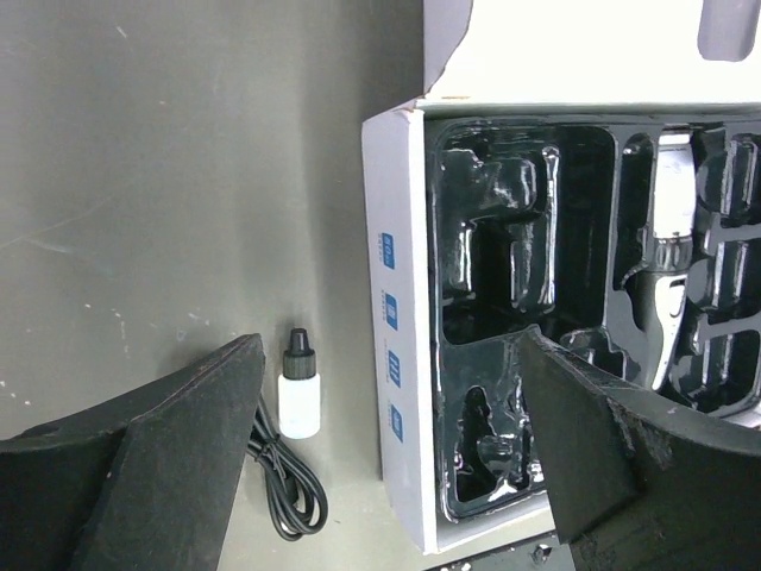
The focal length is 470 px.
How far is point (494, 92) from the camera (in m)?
0.179
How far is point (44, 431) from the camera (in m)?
0.072
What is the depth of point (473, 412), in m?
0.225
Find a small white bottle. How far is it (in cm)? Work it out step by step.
Pixel: (299, 387)
Endpoints: (299, 328), (299, 439)
Size in the image = 439 - 328 = 111 px
Physical size ≈ 5.6 cm
Distance from the camera = focal length · physical size / size in the image = 470 · 5.6 / 111 = 23.7 cm
